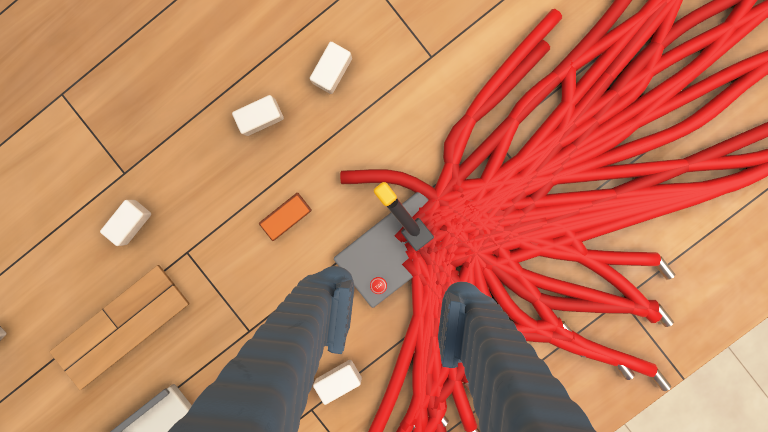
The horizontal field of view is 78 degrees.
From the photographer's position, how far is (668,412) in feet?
4.237

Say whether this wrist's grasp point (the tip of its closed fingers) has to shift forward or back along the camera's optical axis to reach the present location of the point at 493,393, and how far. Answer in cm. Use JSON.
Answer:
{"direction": "back", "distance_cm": 13.5}

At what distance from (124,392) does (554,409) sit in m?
0.588

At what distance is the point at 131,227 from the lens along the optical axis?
0.542 m

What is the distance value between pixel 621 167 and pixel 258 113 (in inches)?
16.34

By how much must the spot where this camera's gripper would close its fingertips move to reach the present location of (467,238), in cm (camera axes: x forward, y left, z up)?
(24.2, -8.8, 3.6)

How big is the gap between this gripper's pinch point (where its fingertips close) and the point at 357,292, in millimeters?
267

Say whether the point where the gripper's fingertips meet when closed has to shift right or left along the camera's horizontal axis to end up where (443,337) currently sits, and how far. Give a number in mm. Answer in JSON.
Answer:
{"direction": "right", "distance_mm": 27}

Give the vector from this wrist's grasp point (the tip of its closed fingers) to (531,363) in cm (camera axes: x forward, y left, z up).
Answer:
(-12.2, -4.7, 0.7)

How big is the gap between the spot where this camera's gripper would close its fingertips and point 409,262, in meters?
0.246

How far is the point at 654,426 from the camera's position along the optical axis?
1.294 m

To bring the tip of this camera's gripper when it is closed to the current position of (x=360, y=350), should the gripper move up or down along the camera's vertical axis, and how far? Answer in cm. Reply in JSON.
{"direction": "down", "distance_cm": 9.8}

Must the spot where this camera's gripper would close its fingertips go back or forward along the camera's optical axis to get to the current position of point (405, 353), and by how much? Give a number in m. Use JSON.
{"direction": "forward", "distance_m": 0.248}

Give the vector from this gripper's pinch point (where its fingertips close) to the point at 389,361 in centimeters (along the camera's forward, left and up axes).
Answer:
(26.4, 0.1, -11.1)

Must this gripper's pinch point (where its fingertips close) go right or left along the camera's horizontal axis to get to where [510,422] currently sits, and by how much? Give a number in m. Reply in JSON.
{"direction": "right", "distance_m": 0.028}

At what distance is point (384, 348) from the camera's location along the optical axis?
560mm

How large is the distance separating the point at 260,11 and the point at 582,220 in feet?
1.456

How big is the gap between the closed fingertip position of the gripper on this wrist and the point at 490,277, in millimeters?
268

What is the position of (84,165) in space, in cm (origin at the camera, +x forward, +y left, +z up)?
(56.3, 35.8, 6.0)

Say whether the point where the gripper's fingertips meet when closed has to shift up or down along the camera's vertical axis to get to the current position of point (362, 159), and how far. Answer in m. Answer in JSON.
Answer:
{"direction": "up", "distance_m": 0.128}
